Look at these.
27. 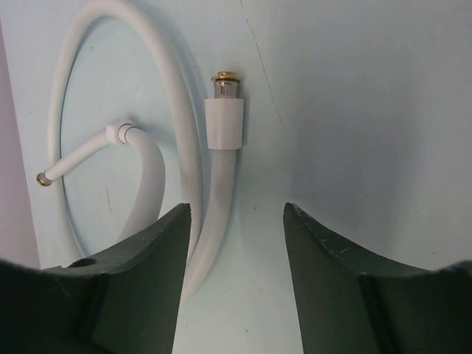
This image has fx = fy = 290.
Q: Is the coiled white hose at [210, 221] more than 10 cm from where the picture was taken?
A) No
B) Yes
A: B)
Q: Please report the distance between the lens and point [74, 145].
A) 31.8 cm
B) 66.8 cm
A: A)
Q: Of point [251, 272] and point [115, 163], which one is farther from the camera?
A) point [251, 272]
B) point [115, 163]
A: B)
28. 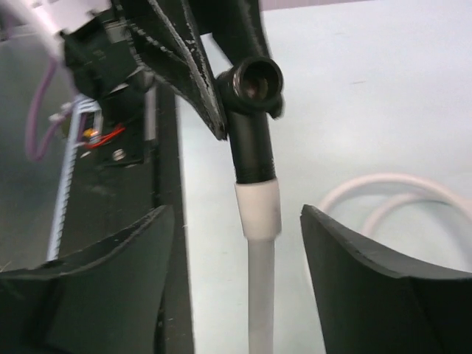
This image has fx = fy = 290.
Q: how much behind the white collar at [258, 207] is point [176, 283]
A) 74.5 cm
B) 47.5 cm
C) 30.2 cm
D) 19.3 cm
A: D)
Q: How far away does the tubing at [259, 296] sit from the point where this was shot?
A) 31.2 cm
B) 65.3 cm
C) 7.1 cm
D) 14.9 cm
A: D)
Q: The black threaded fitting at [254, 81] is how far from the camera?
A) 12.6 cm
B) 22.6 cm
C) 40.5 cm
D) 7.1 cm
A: A)
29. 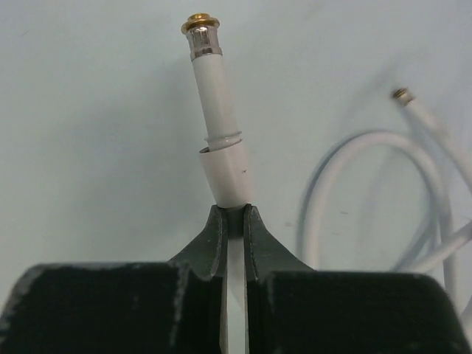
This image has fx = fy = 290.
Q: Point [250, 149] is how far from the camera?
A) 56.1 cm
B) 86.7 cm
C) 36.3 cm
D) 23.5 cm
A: D)
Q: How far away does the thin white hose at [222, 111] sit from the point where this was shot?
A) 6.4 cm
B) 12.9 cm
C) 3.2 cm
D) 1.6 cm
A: B)
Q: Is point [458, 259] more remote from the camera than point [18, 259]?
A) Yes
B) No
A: A)
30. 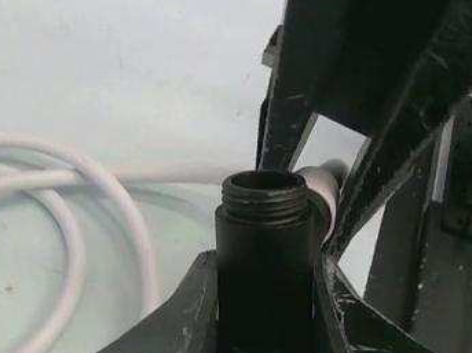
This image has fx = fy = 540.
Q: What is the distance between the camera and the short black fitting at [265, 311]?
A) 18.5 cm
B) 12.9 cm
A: B)
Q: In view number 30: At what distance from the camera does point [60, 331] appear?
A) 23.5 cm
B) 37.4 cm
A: B)
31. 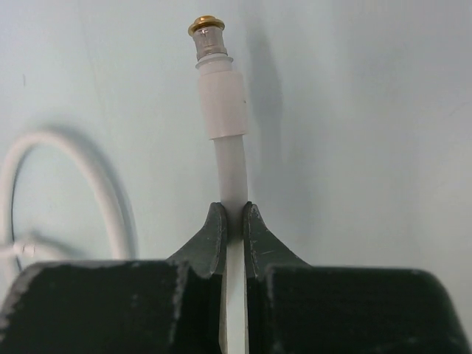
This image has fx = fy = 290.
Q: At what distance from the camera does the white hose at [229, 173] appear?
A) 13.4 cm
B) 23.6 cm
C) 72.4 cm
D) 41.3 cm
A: A)
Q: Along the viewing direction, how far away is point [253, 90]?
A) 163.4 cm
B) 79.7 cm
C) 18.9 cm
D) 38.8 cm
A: C)
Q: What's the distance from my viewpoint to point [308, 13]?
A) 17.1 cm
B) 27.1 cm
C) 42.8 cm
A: A)
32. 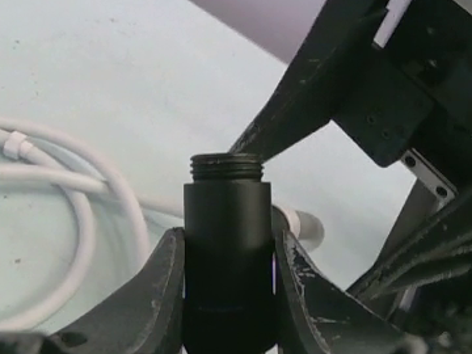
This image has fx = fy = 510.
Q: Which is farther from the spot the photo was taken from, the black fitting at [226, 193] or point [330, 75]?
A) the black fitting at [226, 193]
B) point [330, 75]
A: B)
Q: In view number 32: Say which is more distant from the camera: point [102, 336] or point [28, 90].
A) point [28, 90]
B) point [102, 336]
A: A)
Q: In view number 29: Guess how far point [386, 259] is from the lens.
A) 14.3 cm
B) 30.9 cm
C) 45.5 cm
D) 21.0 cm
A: B)
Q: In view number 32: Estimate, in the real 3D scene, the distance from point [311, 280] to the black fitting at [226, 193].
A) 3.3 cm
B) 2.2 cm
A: A)
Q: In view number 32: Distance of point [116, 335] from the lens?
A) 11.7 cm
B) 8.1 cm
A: B)
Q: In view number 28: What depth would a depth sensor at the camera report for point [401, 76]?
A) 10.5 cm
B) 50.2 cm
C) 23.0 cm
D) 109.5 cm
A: B)
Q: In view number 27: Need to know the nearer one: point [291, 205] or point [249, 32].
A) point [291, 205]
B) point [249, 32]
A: A)
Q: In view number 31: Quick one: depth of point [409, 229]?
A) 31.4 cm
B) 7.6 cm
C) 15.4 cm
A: C)
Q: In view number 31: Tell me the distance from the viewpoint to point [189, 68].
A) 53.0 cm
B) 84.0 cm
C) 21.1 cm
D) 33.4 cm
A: C)
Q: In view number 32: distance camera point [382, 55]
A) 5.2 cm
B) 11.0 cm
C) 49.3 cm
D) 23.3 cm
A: D)
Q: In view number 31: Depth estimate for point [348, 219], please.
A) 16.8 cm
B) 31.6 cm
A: A)
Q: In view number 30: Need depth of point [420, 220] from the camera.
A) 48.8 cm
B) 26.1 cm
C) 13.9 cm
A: A)
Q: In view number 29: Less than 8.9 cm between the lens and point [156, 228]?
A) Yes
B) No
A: B)
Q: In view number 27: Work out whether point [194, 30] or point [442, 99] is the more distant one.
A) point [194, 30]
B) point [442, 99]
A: A)
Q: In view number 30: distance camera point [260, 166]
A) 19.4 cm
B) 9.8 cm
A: A)
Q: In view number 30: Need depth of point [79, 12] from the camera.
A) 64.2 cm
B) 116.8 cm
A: A)
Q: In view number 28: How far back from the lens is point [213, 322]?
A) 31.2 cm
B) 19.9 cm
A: A)
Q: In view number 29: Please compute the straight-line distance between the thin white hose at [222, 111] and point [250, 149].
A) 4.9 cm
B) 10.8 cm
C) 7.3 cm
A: B)
